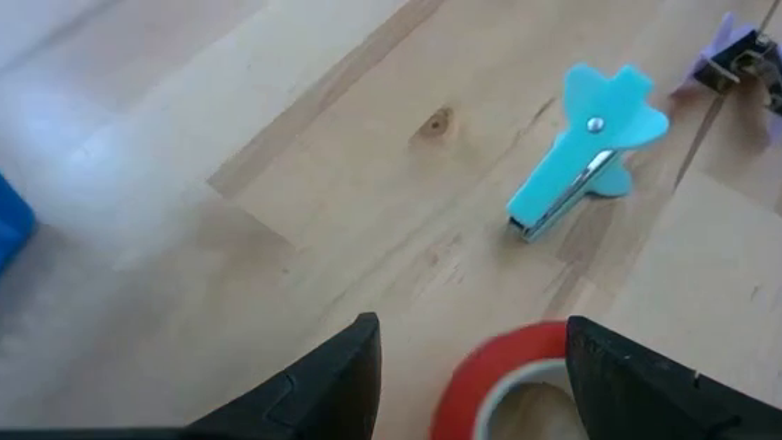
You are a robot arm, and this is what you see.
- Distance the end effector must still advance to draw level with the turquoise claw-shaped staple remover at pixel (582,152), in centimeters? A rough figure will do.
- 4 cm.
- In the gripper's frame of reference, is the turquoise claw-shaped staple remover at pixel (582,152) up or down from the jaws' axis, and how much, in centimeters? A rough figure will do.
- Up 4 cm.
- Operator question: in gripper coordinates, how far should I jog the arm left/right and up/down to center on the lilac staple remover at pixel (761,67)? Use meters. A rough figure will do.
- Right 0.12 m, up 0.06 m.
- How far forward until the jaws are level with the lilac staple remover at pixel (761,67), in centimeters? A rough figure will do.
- 9 cm.
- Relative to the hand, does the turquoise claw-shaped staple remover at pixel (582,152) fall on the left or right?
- Right.
